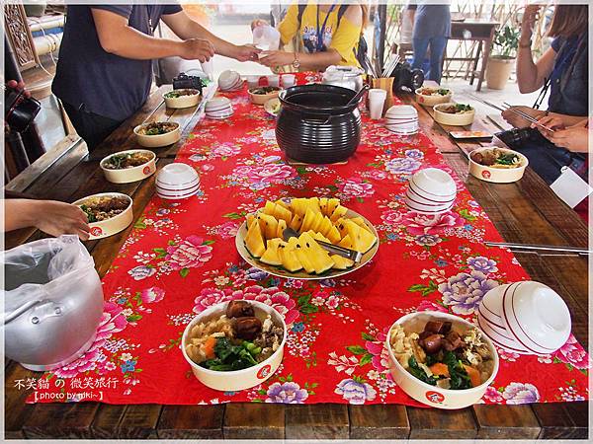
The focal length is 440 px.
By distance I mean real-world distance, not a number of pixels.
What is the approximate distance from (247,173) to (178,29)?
4.98 ft

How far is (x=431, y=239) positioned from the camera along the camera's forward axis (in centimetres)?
121

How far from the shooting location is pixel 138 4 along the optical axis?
2039 mm

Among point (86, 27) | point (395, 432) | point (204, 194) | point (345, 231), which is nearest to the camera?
point (395, 432)

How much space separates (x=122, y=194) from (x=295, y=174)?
59cm

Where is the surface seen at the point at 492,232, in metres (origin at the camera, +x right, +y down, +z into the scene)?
(0.55, 0.03, 1.22)

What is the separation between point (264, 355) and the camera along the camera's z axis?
2.59 ft

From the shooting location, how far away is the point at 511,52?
5.94m

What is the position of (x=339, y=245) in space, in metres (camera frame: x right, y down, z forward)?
(0.10, 0.06, 1.07)

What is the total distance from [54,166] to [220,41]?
1326mm

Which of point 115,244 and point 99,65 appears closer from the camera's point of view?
point 115,244

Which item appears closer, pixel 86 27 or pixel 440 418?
pixel 440 418

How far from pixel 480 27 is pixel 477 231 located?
17.0 feet

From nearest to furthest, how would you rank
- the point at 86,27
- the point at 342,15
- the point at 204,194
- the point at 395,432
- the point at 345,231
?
the point at 395,432 → the point at 345,231 → the point at 204,194 → the point at 86,27 → the point at 342,15

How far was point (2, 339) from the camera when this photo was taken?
0.71m

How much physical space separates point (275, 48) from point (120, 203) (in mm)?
1925

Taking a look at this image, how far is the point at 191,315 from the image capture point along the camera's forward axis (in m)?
0.95

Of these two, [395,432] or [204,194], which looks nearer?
[395,432]

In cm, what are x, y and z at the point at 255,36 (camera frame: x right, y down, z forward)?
(-26, -119, 281)

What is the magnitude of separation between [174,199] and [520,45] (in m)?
2.13

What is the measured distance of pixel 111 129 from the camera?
2.12 meters

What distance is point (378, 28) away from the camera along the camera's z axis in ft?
17.1

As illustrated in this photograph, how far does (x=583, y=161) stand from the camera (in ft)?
6.20
